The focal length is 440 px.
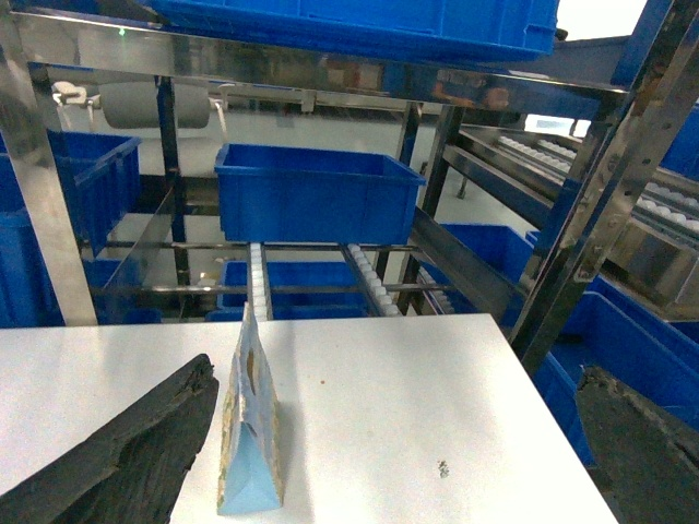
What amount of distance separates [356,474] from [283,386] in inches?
5.23

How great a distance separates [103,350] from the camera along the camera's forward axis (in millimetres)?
516

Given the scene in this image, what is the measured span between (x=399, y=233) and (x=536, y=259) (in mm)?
421

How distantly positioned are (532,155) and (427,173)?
0.955 ft

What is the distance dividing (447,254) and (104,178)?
74.2 centimetres

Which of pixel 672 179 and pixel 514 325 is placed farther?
pixel 672 179

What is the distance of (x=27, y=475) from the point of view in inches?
15.65

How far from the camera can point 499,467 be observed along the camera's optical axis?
1.523ft

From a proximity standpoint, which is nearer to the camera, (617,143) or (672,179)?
(617,143)

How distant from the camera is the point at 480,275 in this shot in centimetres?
89.0

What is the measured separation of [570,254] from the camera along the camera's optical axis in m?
0.690

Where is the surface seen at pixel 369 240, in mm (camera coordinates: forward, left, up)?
(1053, -31, 73)

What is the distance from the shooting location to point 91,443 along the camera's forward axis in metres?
0.071

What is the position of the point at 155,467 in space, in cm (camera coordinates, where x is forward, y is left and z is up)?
(7.5, 3.5, -3.4)

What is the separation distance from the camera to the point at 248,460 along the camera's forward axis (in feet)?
1.101

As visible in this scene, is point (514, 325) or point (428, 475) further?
point (514, 325)

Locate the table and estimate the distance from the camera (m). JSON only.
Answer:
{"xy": [404, 405], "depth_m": 0.514}

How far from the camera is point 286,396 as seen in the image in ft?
1.644
